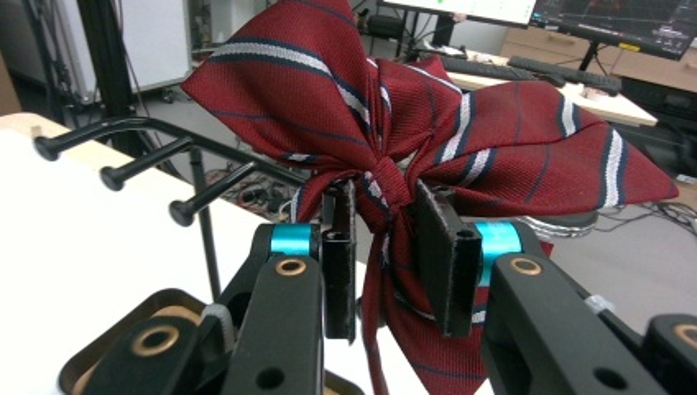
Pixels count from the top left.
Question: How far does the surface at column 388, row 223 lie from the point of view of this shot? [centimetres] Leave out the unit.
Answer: 10.0

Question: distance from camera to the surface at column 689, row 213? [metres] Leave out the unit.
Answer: 1.960

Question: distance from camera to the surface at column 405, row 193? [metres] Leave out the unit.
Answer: 0.098

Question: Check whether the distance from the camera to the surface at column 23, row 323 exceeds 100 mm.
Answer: yes

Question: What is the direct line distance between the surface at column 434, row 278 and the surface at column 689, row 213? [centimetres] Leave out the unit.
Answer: 264.5

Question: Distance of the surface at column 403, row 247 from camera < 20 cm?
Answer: yes

